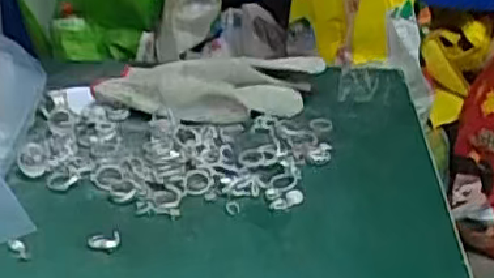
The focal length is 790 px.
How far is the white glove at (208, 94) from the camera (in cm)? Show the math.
Edges: (91, 88), (310, 88)
Physical size ≈ 19.6 cm
Apparent size = 310 - 91 = 219 px
Distance from the camera = focal length · physical size / apparent size = 790 · 19.6 / 219 = 70.7 cm
